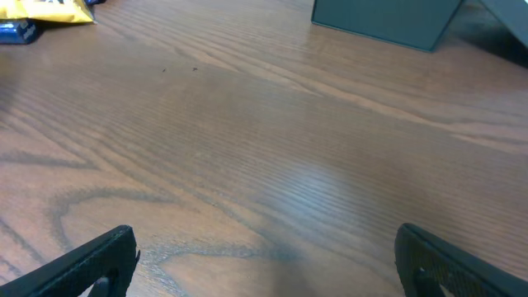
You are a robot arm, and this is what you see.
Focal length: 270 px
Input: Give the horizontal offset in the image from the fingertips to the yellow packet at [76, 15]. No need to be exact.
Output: 26 cm to the left.
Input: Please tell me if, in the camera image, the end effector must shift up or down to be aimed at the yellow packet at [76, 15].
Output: Up.
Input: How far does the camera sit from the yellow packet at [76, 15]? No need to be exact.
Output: 37 cm.
